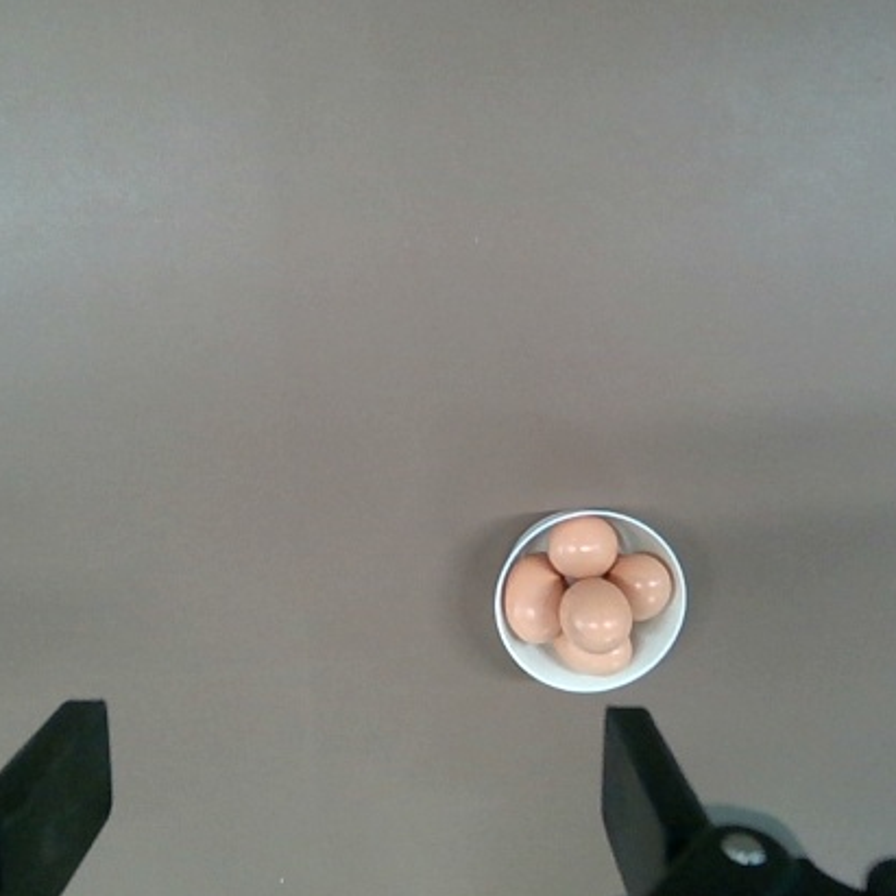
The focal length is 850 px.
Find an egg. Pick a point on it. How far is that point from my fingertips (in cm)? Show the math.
Where the fingertips would meet: at (363, 724), depth ≈ 16.4 cm
Egg: at (580, 546), depth ≈ 50.8 cm
Forward = object depth - fingertip depth = 50.8 - 16.4 = 34.4 cm
Right of the fingertips ≈ 10.8 cm
Down from the fingertips ≈ 1.8 cm
Distance = sqrt(forward^2 + right^2 + down^2) = sqrt(34.4^2 + 10.8^2 + 1.8^2) = 36.1 cm
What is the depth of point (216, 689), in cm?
57.4
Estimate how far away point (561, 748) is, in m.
0.584
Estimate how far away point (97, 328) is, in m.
0.533
